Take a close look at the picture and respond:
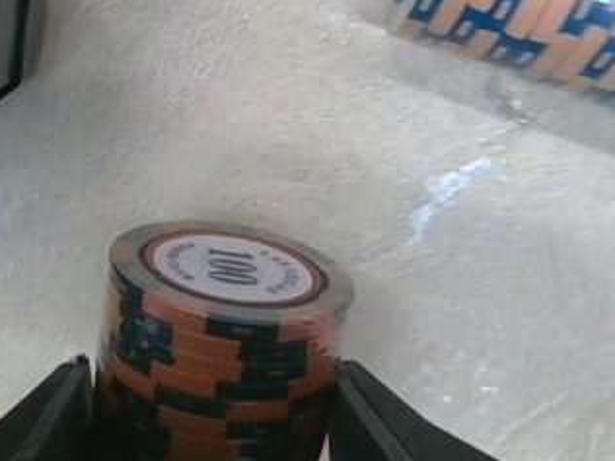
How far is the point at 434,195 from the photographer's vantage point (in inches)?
6.58

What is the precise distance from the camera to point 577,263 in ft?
0.569

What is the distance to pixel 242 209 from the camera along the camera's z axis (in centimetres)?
16.6

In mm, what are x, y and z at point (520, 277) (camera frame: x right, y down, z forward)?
(42, 9, 174)

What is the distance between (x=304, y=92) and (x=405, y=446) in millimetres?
80

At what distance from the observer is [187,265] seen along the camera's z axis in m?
0.134

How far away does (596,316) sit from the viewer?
0.177 metres

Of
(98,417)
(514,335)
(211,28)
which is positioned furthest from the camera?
(514,335)

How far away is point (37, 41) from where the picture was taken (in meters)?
0.145

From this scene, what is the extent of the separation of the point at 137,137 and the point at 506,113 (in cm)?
7.1

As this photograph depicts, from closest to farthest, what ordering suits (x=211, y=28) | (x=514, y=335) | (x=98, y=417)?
(x=98, y=417) → (x=211, y=28) → (x=514, y=335)

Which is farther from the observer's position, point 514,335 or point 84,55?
point 514,335

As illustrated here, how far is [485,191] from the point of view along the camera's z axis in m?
0.168

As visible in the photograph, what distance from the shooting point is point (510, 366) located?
180 millimetres

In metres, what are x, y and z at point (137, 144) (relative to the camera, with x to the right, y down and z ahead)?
(-0.033, -0.017, 0.160)

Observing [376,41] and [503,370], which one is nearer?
[376,41]

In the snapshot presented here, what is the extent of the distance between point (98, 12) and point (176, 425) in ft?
0.252

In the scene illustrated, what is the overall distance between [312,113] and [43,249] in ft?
0.197

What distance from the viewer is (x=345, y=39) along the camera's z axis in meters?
0.157

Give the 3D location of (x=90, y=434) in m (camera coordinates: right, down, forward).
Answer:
(-0.029, 0.027, 0.111)

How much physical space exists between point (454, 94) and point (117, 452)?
0.088m

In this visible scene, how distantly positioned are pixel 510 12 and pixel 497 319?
74mm

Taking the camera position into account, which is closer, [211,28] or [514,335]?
[211,28]
